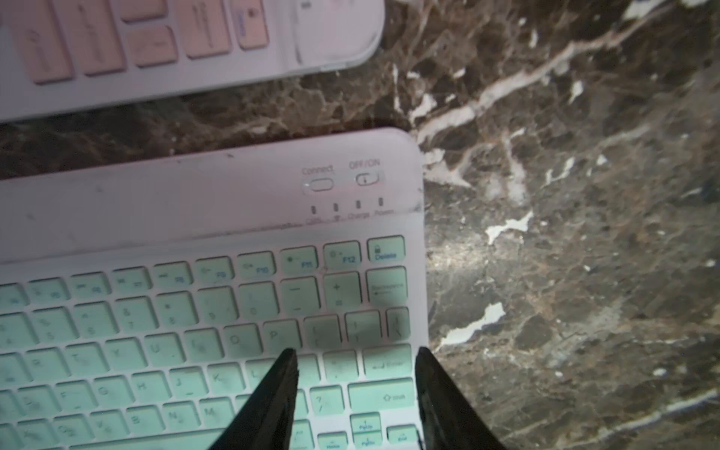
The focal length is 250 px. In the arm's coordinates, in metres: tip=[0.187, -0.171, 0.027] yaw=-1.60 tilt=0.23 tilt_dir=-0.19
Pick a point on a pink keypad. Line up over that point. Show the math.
Pink keypad: at (151, 41)
Where the gripper would land: (353, 333)
Offset right in the picture ≈ -0.066 m
Offset up in the picture ≈ 0.105 m
Picture right, in the arm's axes = (cos(yaw), sin(yaw)) = (cos(-1.60), sin(-1.60)) = (-0.029, -1.000)
Picture up, in the arm's axes = (-sin(yaw), cos(yaw)) = (1.000, -0.029)
Move = offset right × picture right + offset up × picture up = -0.066 × (-0.029, -1.000) + 0.105 × (1.000, -0.029) = (0.107, 0.063) m
New position = tip + move = (0.187, -0.171) + (0.107, 0.063) = (0.294, -0.108) m
Distance to move = √(0.107² + 0.063²) = 0.124 m
Already lined up (within 0.02 m)? 0.124 ≥ 0.02, so no
